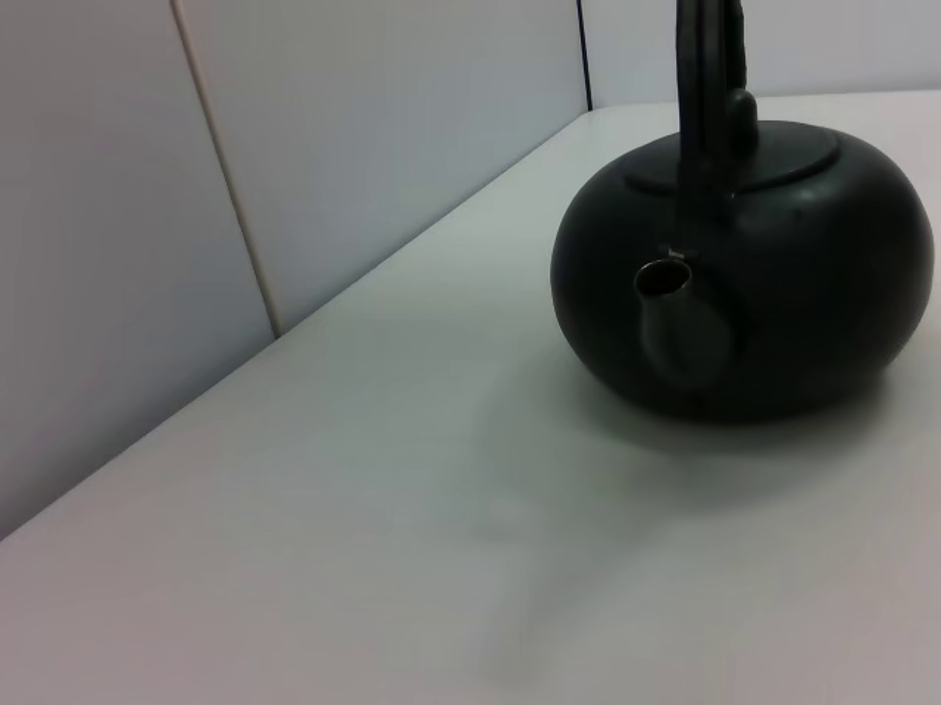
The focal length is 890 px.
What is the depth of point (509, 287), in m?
0.466
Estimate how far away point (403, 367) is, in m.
0.411
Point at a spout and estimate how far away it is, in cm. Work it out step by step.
Position in the image: (687, 338)
Edge pixels: (642, 349), (712, 303)
Apparent size = sqrt((712 - 642)^2 + (349 - 303)^2) = 84 px
Real size: about 2.5 cm
Distance = focal length * real size / apparent size = 890 * 2.5 / 84 = 26.5 cm
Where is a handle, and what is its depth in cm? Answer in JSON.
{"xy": [716, 106], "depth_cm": 27.7}
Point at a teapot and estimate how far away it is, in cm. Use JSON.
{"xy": [743, 265], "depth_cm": 27.9}
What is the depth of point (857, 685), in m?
0.221
